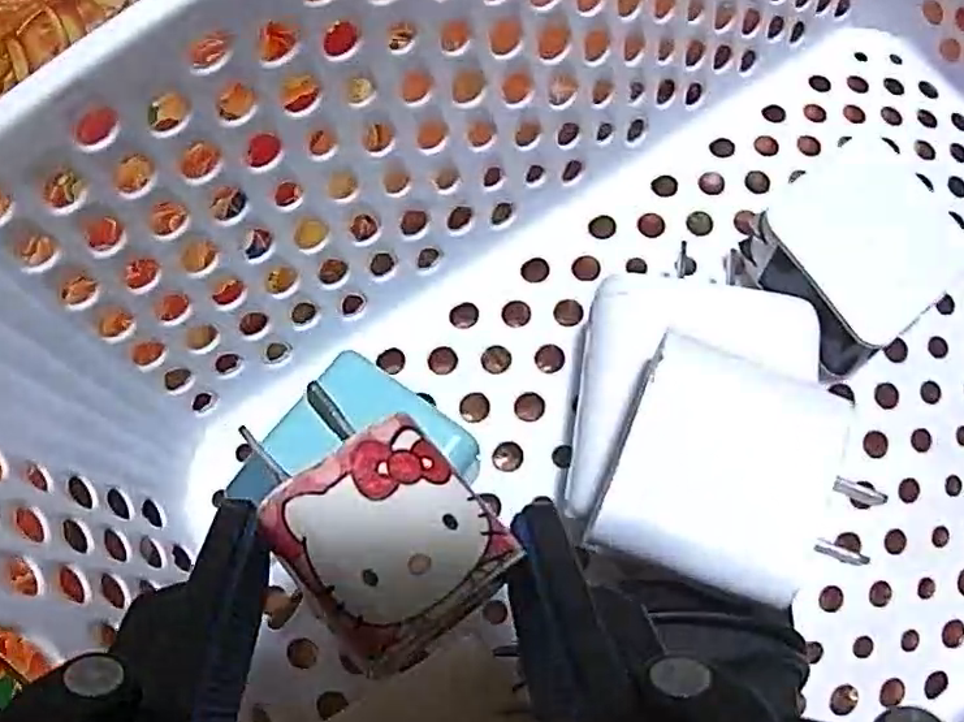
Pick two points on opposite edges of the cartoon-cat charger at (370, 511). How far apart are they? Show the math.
True size ≈ 2.7 cm
Edges: (294, 573), (443, 453)
Size in pixels = √((443 - 294)² + (573 - 453)²) = 191 px
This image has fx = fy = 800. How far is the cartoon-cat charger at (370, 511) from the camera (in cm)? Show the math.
Depth = focal length · true size / size in pixels = 800 · 2.7 / 191 = 11.3 cm
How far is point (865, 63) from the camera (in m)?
0.220
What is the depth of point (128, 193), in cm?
14.5
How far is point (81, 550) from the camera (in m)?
0.147
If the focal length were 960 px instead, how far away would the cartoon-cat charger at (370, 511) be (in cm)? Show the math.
Depth = focal length · true size / size in pixels = 960 · 2.7 / 191 = 13.6 cm
